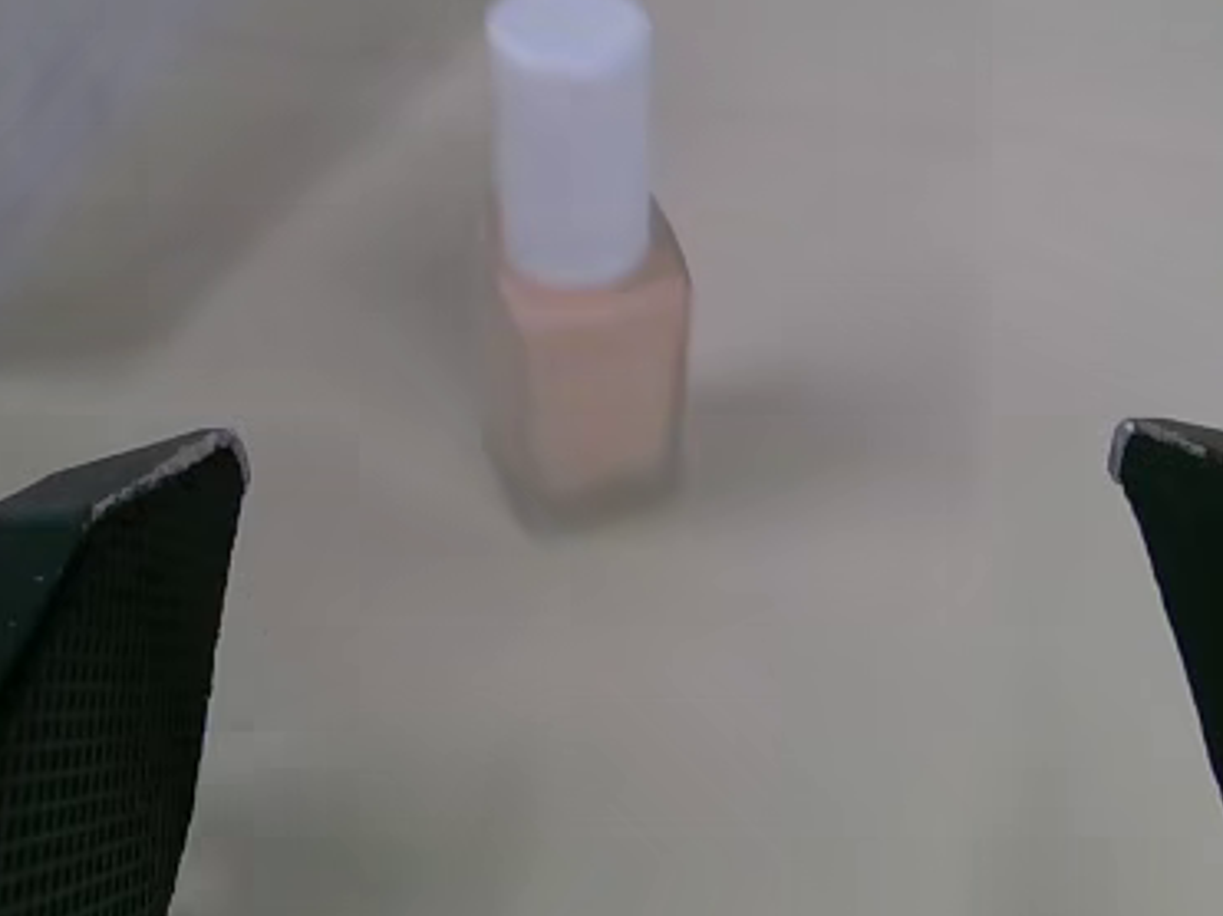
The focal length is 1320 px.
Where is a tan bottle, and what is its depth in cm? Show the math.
Pixel: (588, 288)
Opposite edges: (496, 249), (681, 251)
Size in the image = sqrt((681 - 496)^2 + (251 - 249)^2) = 185 px
True size: about 3.1 cm
Depth = focal length * true size / size in the image = 1320 * 3.1 / 185 = 22.1 cm
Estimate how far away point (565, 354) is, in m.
0.220
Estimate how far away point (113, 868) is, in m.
0.072
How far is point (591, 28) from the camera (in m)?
0.188
